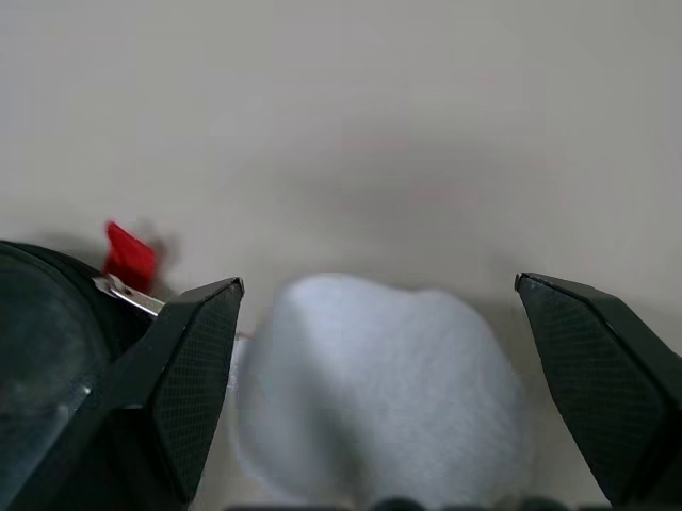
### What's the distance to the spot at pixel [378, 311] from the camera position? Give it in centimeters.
9.9 cm

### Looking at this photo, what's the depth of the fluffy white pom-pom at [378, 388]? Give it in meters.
0.089 m

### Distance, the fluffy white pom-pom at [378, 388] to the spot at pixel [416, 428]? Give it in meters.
0.011 m

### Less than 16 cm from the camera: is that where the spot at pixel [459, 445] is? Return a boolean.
true

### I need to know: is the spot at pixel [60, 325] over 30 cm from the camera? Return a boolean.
false

